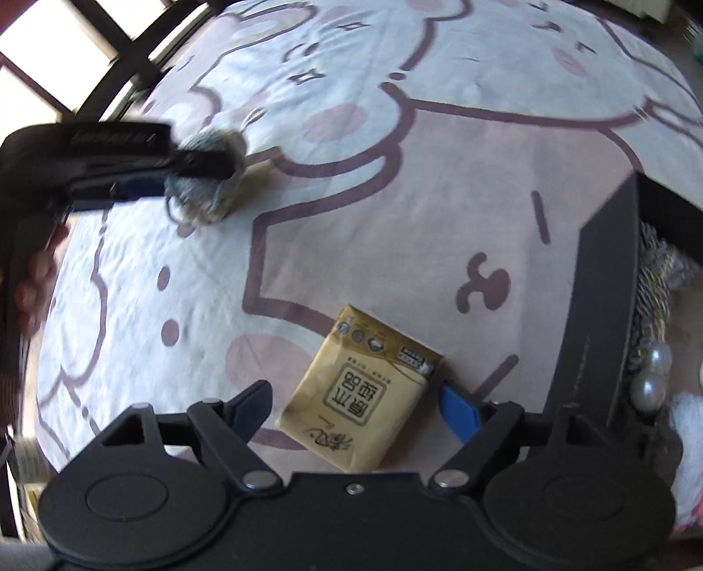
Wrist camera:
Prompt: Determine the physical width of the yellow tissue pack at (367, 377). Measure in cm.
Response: roughly 4.5 cm

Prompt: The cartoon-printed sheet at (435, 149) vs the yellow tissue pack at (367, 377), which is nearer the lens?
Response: the yellow tissue pack

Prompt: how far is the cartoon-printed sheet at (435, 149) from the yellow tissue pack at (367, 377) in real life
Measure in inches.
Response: roughly 6.1 in

